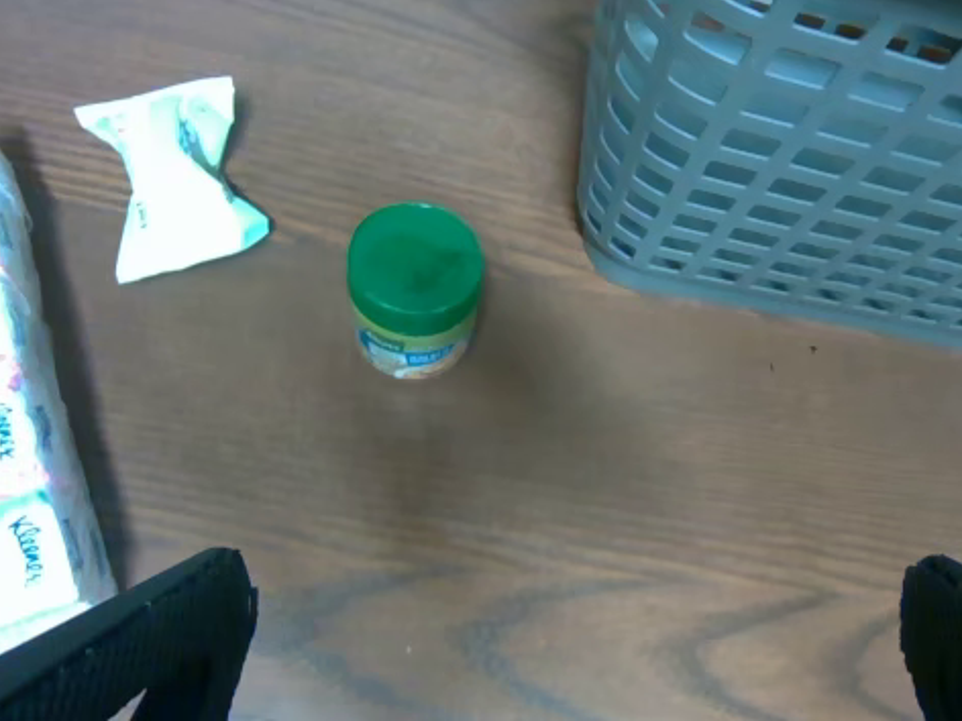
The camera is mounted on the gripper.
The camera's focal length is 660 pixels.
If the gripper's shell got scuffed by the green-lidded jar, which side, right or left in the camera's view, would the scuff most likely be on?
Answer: left
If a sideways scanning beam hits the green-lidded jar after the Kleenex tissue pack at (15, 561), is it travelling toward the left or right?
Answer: right
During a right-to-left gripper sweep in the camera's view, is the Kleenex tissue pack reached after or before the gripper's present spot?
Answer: after
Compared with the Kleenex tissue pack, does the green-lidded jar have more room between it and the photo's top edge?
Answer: no
